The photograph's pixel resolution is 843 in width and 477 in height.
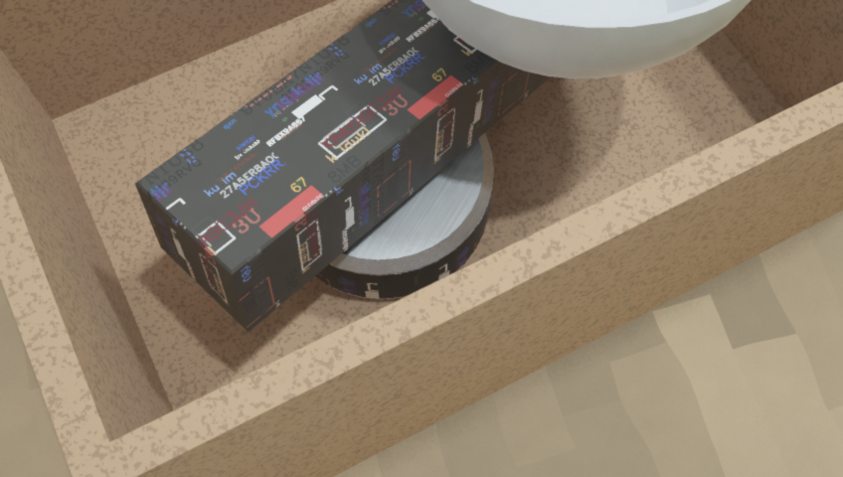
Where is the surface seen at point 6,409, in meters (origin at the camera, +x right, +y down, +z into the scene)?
(-0.156, 0.064, 0.343)

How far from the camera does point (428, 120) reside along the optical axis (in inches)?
11.77

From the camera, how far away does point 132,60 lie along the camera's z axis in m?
0.382

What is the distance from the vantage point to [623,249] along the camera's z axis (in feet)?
0.842

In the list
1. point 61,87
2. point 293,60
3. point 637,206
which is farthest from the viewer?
point 293,60

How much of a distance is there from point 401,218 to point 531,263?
103 millimetres

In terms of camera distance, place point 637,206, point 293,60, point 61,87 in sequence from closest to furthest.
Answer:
point 637,206, point 61,87, point 293,60

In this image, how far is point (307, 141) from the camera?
28.9cm

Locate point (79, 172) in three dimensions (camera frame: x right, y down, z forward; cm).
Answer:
(-14.2, -2.7, 38.0)

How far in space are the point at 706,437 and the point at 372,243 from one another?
0.143 m

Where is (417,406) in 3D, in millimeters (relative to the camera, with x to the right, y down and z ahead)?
(-1, 55, 301)

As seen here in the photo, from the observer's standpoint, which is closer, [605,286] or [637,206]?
[637,206]

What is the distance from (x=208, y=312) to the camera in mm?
355

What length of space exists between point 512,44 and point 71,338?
0.467 feet

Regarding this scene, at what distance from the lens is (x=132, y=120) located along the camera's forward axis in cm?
38.9

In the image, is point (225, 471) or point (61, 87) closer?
point (225, 471)

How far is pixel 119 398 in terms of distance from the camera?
255 mm

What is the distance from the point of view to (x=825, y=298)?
1.182 ft

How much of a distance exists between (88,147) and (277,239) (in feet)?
0.503

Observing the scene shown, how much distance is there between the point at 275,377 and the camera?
225 mm

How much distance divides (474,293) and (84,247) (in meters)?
0.154

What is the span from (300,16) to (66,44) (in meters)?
0.103
